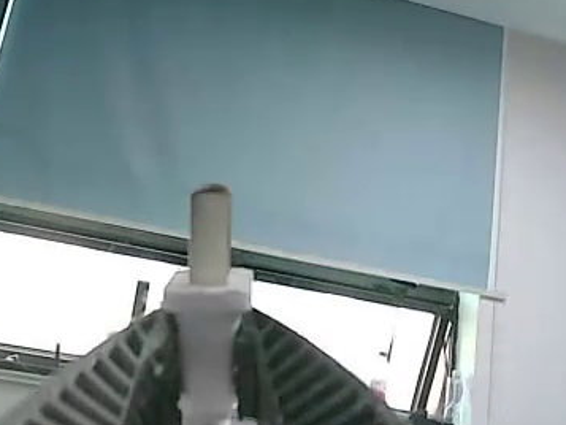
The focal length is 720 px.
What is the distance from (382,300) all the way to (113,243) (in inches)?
33.02

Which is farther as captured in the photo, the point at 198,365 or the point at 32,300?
the point at 32,300

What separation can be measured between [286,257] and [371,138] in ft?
1.53

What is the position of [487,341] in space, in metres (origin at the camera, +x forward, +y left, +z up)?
(2.239, -0.602, -0.380)

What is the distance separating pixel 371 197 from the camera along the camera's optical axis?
7.165 ft

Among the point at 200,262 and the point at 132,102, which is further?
the point at 132,102

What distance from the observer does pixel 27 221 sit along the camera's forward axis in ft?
6.42

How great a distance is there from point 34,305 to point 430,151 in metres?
1.26

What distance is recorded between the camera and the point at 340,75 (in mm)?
2240

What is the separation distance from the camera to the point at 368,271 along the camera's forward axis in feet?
7.01

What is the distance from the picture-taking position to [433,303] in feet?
7.60

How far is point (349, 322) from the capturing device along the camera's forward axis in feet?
7.32

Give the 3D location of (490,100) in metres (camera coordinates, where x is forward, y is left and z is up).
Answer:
(2.378, -0.663, 0.361)

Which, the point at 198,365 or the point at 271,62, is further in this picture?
the point at 271,62

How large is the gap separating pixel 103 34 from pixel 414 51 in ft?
3.23

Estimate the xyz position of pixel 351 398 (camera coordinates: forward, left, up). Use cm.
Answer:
(10.7, -1.0, -2.7)

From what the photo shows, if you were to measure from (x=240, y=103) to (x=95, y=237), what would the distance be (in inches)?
22.62

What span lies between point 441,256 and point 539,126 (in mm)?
601

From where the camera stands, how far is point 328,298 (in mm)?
2223

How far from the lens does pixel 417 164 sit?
7.385 feet

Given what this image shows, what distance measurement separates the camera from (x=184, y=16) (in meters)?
2.13
